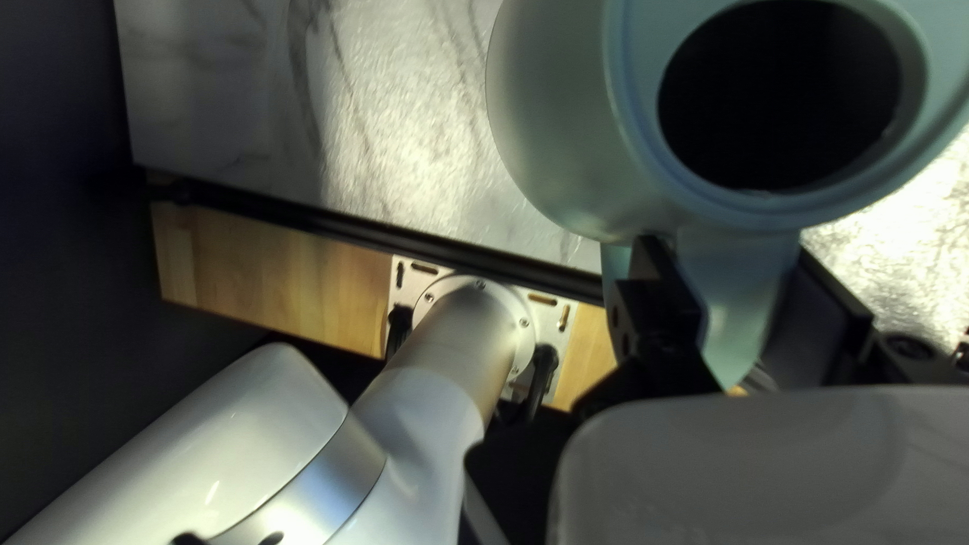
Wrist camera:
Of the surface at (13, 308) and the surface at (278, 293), the surface at (13, 308) is higher.
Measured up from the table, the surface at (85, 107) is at 0.020 m.
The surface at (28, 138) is 0.079 m above the table.
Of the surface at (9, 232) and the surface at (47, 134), the surface at (47, 134) is lower.
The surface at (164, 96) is 0.000 m above the table.
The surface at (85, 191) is 0.038 m above the table.
